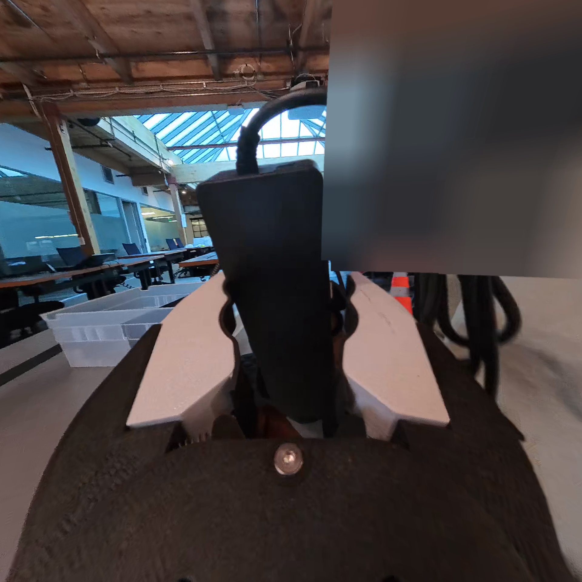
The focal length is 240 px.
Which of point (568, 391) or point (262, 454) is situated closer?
point (262, 454)

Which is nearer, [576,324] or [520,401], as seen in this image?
[576,324]

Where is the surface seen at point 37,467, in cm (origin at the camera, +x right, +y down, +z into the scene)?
(-23.8, 16.5, 22.9)

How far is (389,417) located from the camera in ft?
0.202

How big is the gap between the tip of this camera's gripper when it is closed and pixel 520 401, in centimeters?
17.3

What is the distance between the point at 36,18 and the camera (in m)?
2.697

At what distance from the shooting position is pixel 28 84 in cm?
332.2

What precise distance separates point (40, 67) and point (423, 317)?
18.410 feet

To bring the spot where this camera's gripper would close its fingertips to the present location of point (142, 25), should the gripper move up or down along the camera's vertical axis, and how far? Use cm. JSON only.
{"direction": "up", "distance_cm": 316.3}

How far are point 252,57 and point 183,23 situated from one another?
0.973 meters

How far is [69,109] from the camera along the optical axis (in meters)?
3.530

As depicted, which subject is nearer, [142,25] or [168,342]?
[168,342]

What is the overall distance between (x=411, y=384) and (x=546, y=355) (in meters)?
0.145

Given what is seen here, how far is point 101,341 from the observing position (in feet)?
1.317

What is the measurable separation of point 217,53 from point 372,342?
4253mm

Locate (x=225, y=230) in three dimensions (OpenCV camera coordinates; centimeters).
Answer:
(-2.6, -2.4, 9.7)

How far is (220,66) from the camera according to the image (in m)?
3.569

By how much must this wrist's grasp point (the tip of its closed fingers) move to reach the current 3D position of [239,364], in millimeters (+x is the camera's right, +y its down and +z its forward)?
(-15, 32, -69)

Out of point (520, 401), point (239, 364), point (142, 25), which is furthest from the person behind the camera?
point (142, 25)

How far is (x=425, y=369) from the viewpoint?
0.237 feet

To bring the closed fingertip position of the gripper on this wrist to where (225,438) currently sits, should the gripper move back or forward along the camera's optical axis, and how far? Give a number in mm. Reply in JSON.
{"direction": "back", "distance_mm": 88}

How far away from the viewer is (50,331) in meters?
0.668

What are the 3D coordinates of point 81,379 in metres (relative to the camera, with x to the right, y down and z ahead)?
(-0.330, 0.140, 0.385)

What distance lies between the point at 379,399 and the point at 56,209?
685.5cm

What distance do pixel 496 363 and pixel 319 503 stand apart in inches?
4.17

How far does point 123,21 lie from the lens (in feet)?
9.301

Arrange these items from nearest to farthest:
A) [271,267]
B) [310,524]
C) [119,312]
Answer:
1. [310,524]
2. [271,267]
3. [119,312]
